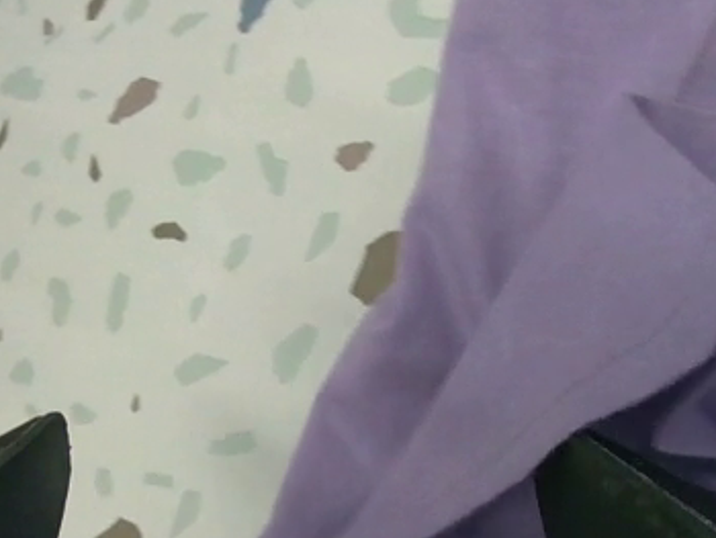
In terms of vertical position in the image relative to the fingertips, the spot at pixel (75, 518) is further down.
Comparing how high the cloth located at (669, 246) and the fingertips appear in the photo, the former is higher.
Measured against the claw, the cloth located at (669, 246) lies right.
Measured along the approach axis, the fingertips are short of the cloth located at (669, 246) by 2.2 centimetres.
